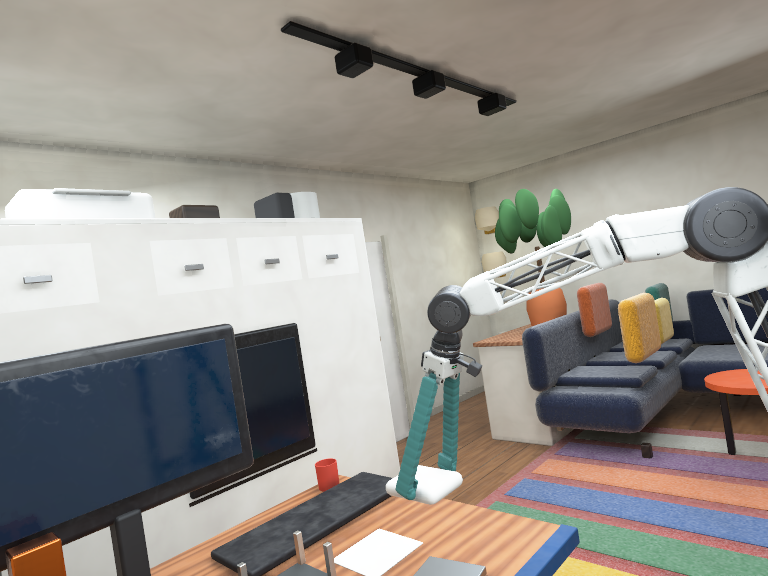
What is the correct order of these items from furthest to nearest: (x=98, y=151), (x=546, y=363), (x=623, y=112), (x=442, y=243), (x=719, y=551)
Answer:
(x=442, y=243) → (x=623, y=112) → (x=546, y=363) → (x=98, y=151) → (x=719, y=551)

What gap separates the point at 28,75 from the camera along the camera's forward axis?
7.452 feet

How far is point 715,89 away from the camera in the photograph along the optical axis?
13.502ft

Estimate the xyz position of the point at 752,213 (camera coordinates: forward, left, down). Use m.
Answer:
(0.817, -0.611, -0.123)

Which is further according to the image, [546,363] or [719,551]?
[546,363]

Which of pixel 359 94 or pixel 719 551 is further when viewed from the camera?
pixel 359 94

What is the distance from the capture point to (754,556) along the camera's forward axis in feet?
7.310

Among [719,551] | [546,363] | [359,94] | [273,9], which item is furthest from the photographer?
[546,363]

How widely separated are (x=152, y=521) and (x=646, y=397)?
321.9 centimetres

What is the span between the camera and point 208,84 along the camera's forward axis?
2633 millimetres

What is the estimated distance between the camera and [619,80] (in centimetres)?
354.5

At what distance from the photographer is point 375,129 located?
12.446 ft

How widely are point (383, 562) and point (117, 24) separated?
7.239ft

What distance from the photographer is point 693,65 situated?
347.3 centimetres

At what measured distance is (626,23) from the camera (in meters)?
2.675

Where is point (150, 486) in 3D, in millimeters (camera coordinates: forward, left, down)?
(1185, 561, 477)

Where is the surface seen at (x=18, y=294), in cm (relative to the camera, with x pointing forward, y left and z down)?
(200.9, 148.9, 2.6)

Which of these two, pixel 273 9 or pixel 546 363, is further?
pixel 546 363

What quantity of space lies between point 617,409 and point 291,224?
2565 millimetres

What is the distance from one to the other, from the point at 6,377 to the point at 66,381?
0.107 meters

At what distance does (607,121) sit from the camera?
4.590 meters

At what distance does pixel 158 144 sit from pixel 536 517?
11.201 feet

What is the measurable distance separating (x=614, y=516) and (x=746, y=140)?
148.10 inches
